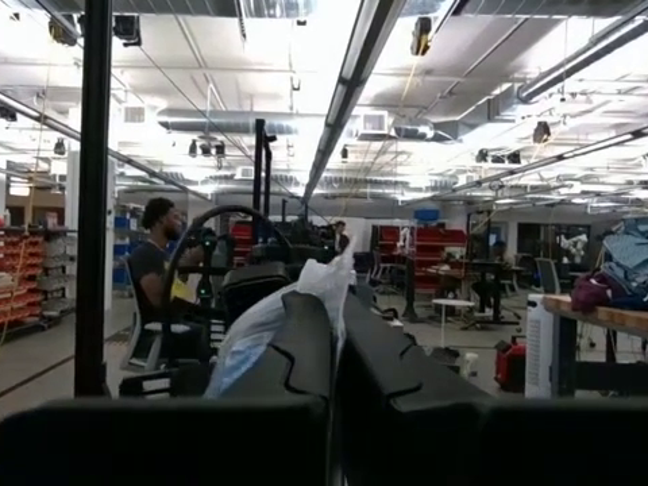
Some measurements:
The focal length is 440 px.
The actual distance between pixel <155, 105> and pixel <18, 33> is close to 1.71 meters.
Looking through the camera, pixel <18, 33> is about 3.48 meters away.
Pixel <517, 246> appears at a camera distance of 5.66 meters.
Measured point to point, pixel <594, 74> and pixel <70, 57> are 4.90 meters apart.
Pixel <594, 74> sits 4.26 meters from the camera.
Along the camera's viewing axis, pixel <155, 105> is 5.07 meters out.
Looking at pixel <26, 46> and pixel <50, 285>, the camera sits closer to pixel <26, 46>.
